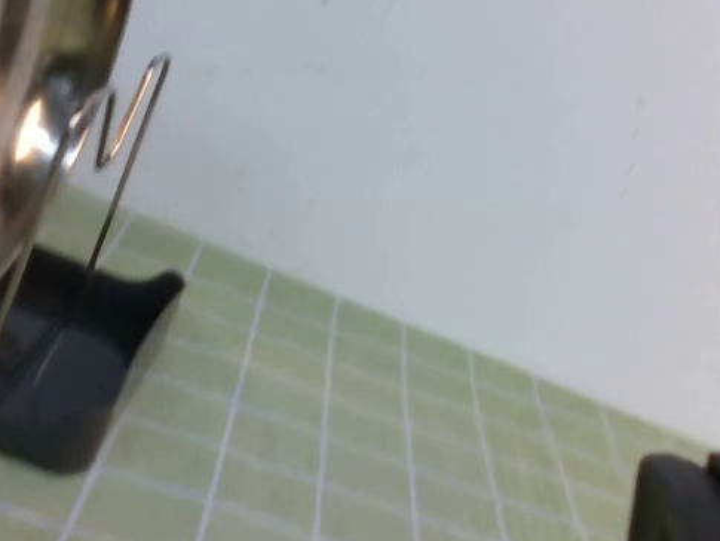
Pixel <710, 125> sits 0.552m from the camera.
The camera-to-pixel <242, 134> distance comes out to 0.567m.
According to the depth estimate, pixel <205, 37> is 0.544m from the camera.
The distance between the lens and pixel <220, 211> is 0.589m.
